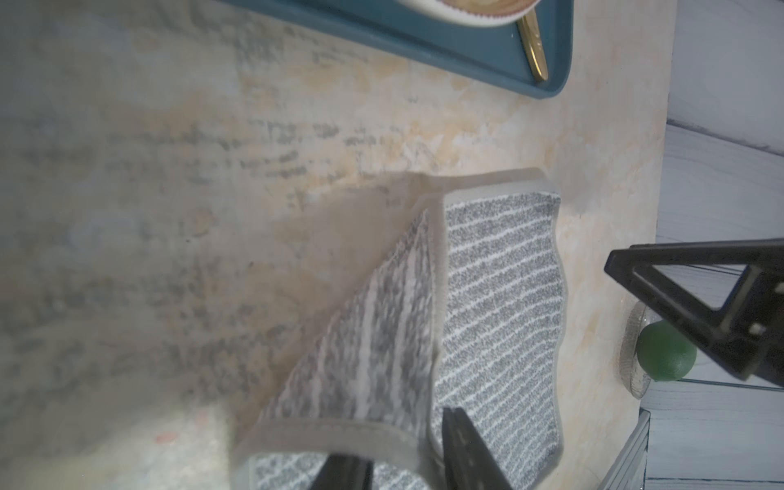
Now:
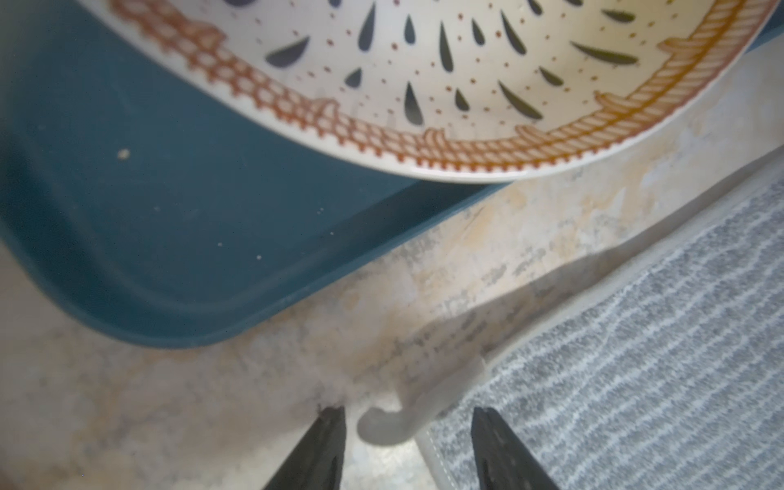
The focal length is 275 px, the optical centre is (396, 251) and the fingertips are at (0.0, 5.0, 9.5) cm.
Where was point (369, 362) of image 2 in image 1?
[145, 128]
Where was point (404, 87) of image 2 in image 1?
out of view
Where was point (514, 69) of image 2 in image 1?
out of view
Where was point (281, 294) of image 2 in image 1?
out of view
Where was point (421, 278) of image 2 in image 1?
[248, 82]
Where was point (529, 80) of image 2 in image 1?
out of view
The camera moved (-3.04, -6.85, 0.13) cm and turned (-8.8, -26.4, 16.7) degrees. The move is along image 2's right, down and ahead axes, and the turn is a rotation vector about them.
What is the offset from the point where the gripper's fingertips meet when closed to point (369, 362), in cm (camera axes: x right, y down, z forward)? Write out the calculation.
In image 1: (145, 128)
Lens distortion: small
With the camera's turn undone = (145, 128) rotated by (8.8, 26.4, -16.7) degrees = (286, 161)
Shift in y = 161 - 362 = -201 px
Pixels from centre = 161 - 251 = -90 px
Depth = (focal length × move down - pixels from centre × move ahead) / shift = (275 × (-6.85) - (-90) × 0.13) / (-201) = (-1883.75 - (-11.7)) / (-201) = -1872.05 / (-201) = 9.3 cm
Right of the camera ≈ -0.9 cm
Down from the camera ≈ 3.5 cm
Offset = (right, down, depth) - fingertips = (-0.9, 3.5, 9.3) - (0.0, 5.0, 9.5) = (-0.9, -1.5, -0.2) cm
Between the fingers? maybe
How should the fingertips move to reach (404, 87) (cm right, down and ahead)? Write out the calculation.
In image 1: out of view, so can't triangulate
Depth ≈ 7.8 cm
Right of the camera ≈ 0.2 cm
Down from the camera ≈ -4.4 cm
Offset = (right, down, depth) - fingertips = (0.2, -4.4, 7.8) - (0.0, 5.0, 9.5) = (0.2, -9.4, -1.7) cm
Between the fingers? no
